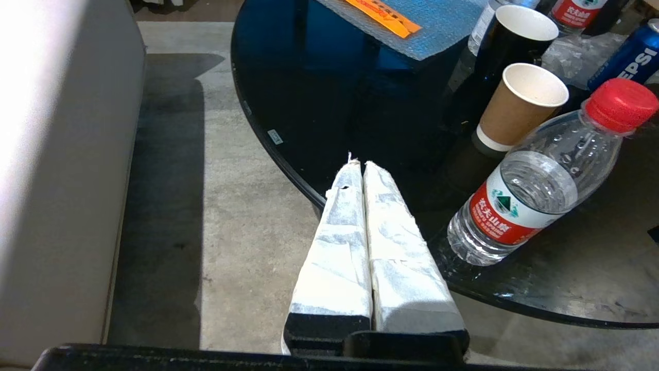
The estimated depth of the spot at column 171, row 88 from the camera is 108 centimetres.
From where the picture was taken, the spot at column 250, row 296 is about 74 centimetres away.
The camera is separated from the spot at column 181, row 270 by 76 centimetres.
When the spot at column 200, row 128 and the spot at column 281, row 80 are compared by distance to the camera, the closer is the spot at column 281, row 80.
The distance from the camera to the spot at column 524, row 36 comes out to 46 centimetres.
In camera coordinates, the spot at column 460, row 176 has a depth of 44 centimetres.
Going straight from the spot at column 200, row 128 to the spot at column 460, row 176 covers 81 centimetres.
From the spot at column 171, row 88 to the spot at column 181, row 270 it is 63 centimetres.
